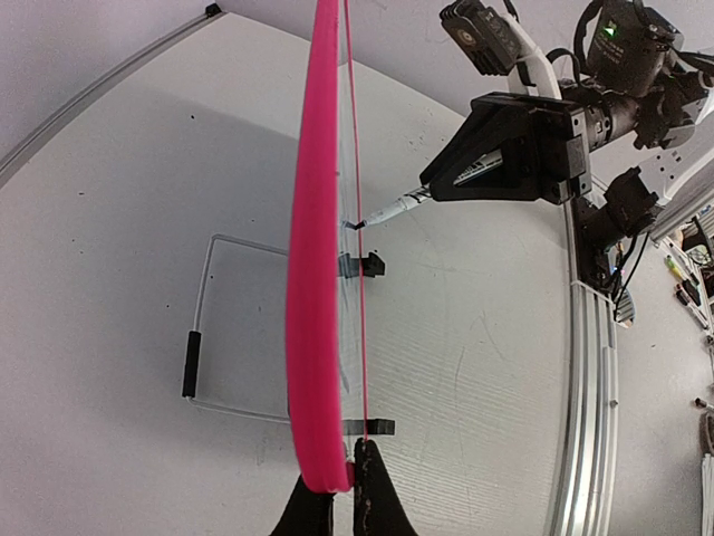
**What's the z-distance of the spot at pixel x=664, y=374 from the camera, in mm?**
around 467 mm

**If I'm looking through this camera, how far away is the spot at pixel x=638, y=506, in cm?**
around 33.3 cm

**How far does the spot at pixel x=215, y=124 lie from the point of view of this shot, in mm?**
around 427 mm

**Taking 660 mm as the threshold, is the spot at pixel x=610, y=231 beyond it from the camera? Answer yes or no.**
no

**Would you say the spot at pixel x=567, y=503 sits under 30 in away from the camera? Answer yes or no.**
yes

